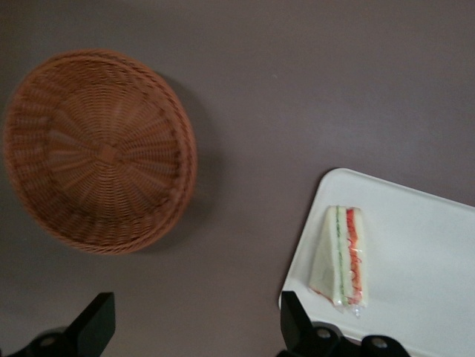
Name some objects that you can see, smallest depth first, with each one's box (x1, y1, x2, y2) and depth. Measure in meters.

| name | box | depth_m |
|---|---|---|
| wrapped sandwich | [309, 206, 368, 315] | 0.389 |
| brown wicker basket | [4, 49, 197, 254] | 0.449 |
| white tray | [282, 169, 475, 357] | 0.452 |

